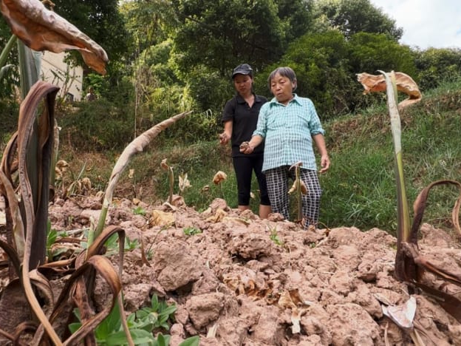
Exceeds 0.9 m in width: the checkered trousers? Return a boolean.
False
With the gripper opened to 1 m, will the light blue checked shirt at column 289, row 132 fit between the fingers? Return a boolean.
True
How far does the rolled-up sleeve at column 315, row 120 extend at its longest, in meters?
0.26 m.
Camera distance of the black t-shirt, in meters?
3.59 m.
